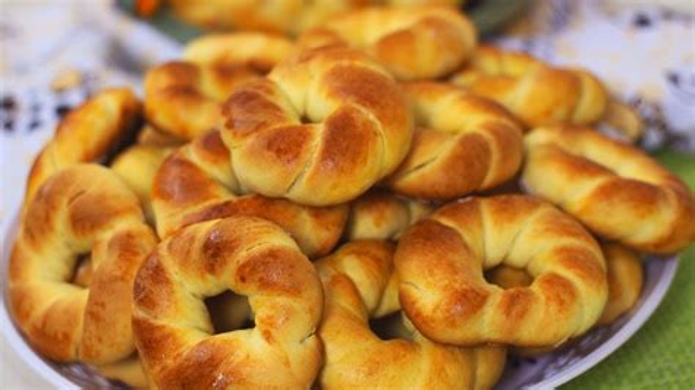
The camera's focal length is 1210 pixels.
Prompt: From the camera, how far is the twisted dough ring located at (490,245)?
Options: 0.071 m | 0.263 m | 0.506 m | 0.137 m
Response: 0.506 m

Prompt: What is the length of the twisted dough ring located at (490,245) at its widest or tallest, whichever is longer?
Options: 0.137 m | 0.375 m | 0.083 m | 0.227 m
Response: 0.083 m

